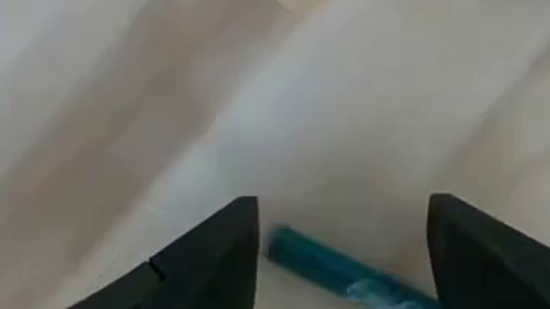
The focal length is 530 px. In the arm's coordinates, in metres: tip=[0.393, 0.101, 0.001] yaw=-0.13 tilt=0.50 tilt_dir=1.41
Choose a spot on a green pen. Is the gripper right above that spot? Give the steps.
Green pen: pixel (357, 286)
Spot straight below the gripper: (344, 222)
Gap right in the picture ≈ 0.002 m
Gap up in the picture ≈ -0.014 m
Picture right, in the arm's axes = (cos(yaw), sin(yaw)) = (cos(-0.13), sin(-0.13)) = (0.992, -0.130)
Picture up, in the arm's axes = (-sin(yaw), cos(yaw)) = (0.130, 0.992)
Move = gap right × picture right + gap up × picture up = 0.002 × (0.992, -0.130) + (-0.014) × (0.130, 0.992) = (0.000, -0.014) m
Target = tip + move = (0.393, 0.101) + (0.000, -0.014) = (0.393, 0.087) m
Length of the move = √(0.000² + (-0.014)²) = 0.014 m
Lined up (within 0.02 m)? 0.014 < 0.02, so yes
